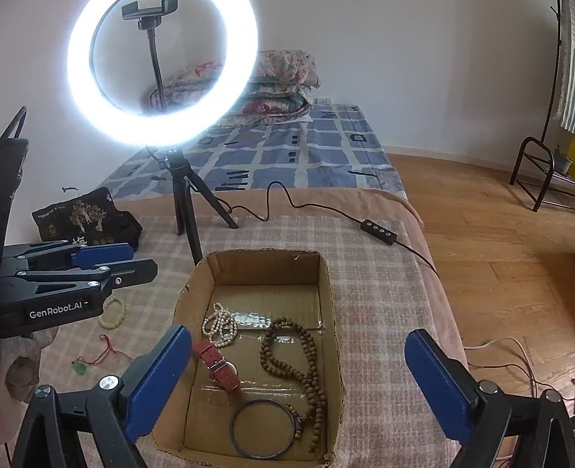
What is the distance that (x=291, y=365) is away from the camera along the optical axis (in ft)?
0.934

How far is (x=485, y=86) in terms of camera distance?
116.7 cm

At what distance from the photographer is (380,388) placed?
10.10 inches

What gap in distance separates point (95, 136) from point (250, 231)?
779 mm

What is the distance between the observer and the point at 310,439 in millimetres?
212

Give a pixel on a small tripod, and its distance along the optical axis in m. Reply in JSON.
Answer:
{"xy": [188, 218], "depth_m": 0.396}

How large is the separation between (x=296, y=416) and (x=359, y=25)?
1.682 metres

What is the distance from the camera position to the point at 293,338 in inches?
12.29

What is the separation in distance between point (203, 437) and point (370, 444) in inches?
7.03

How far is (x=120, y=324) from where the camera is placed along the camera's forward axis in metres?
0.339

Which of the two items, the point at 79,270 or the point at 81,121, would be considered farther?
the point at 81,121

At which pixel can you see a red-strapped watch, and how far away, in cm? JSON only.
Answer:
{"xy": [219, 364], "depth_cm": 23.8}

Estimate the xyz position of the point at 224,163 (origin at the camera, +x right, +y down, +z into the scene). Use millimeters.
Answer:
(-196, -218, 799)

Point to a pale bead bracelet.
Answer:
(113, 312)

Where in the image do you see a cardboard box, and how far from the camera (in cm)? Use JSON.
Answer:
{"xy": [328, 296], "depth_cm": 29.6}

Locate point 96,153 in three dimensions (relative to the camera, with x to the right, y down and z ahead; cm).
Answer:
(-70.7, -30.9, 78.1)

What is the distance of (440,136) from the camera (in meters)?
1.472

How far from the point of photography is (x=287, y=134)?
970mm

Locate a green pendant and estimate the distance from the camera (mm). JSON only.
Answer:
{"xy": [96, 358], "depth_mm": 290}

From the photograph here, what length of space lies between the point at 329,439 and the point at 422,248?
37.0 cm

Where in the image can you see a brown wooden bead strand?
[293,366]

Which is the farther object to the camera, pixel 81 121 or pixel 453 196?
pixel 453 196

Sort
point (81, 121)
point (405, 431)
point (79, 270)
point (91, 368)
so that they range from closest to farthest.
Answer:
point (79, 270) → point (405, 431) → point (91, 368) → point (81, 121)
